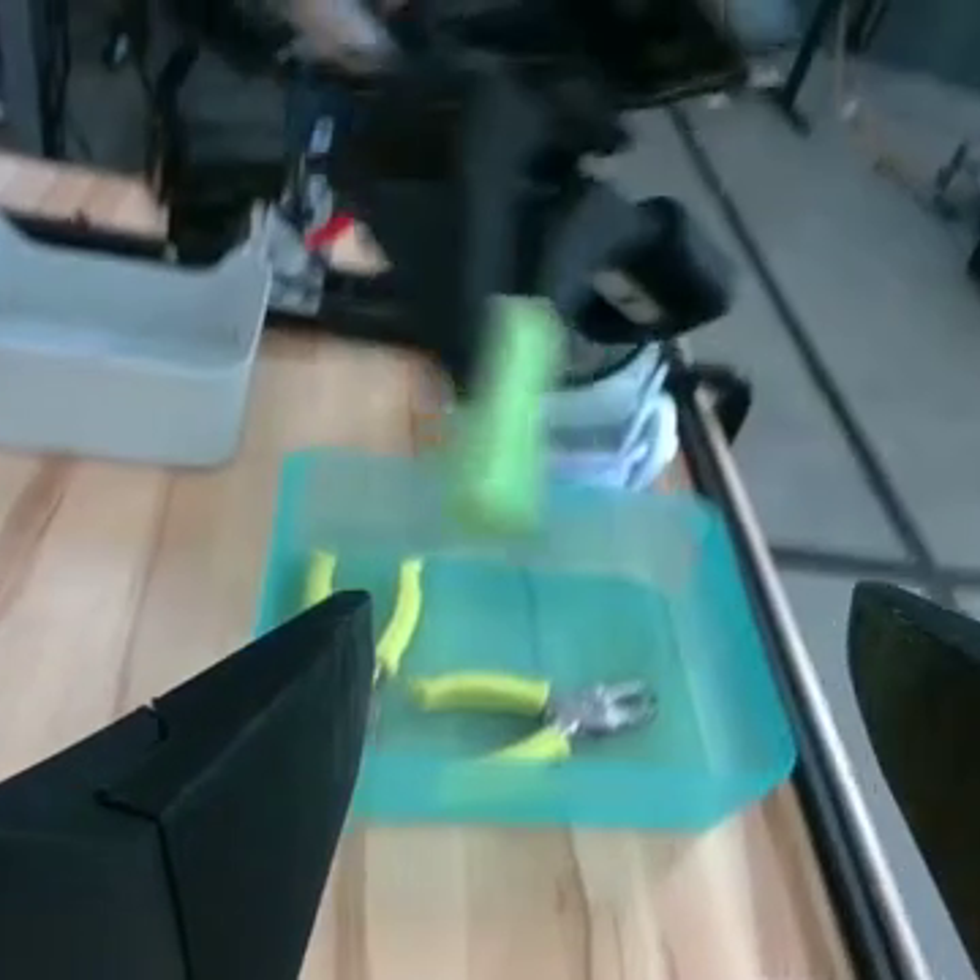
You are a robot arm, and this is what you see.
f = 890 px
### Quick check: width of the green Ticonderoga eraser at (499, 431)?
Approximately 18 mm

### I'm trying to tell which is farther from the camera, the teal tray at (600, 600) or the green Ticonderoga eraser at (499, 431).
The teal tray

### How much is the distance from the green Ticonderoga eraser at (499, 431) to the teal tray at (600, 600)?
Approximately 361 mm

